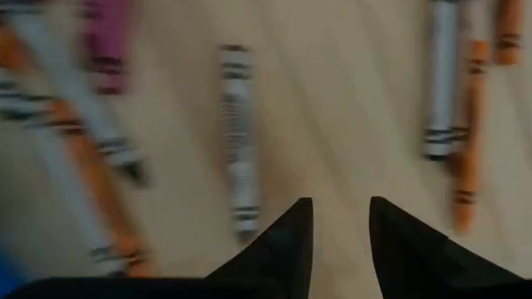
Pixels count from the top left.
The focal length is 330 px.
If the arm picks up the orange crayon at (473,132) and sets it down on the silvery grey crayon at (240,137), is its sideways motion in the image rightward? -> No.
Suppose a bug flipped the camera feed horizontally. Would the silvery grey crayon at (240,137) then show up to the right or left of the orange crayon at (473,132)? -> Right.
